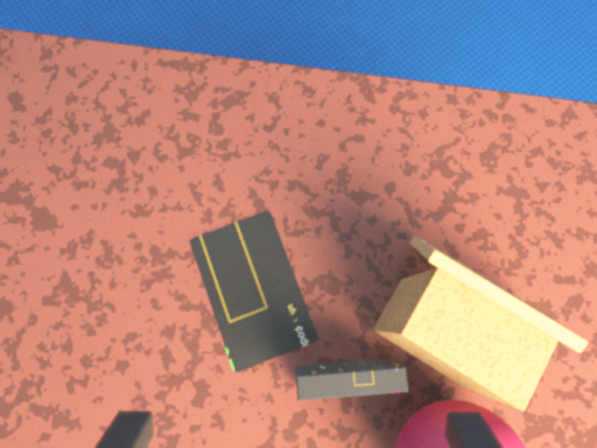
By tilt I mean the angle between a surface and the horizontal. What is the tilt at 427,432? 65°
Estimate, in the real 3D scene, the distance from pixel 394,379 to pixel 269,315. 83 mm
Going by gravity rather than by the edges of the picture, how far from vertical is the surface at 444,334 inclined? 90°
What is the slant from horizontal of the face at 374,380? 0°
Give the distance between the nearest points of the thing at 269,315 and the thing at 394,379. 9 mm
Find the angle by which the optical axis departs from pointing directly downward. 12°
